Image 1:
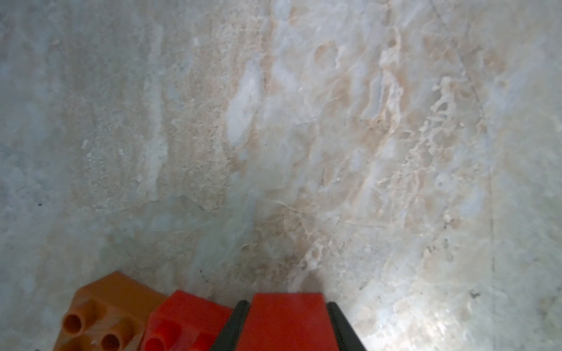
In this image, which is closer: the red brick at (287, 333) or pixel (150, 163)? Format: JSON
{"result": "red brick at (287, 333)"}

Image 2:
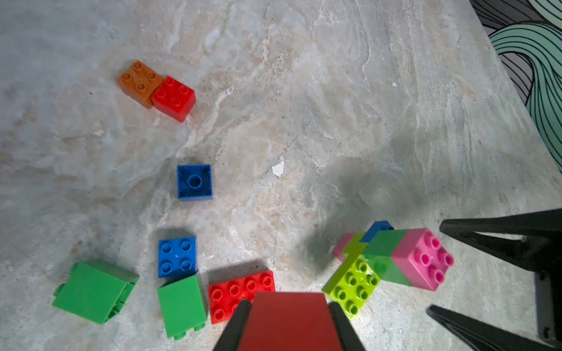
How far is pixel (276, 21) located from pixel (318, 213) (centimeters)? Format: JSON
{"result_cm": 26.4}

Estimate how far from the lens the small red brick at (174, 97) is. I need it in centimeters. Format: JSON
{"result_cm": 23.8}

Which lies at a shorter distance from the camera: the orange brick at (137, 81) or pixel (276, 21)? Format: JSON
{"result": "orange brick at (137, 81)"}

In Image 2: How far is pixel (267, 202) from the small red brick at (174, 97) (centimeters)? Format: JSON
{"result_cm": 14.7}

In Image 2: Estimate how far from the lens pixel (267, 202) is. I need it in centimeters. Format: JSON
{"result_cm": 25.7}

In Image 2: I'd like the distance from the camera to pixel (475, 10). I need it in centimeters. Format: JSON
{"result_cm": 51.2}

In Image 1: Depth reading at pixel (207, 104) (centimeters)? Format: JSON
{"result_cm": 10.7}

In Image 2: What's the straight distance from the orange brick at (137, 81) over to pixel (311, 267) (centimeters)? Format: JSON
{"result_cm": 26.8}

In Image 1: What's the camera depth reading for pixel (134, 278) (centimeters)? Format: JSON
{"result_cm": 10.6}

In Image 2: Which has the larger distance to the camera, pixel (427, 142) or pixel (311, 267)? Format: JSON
{"result": "pixel (427, 142)"}

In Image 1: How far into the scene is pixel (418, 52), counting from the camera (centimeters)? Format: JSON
{"result_cm": 9.9}

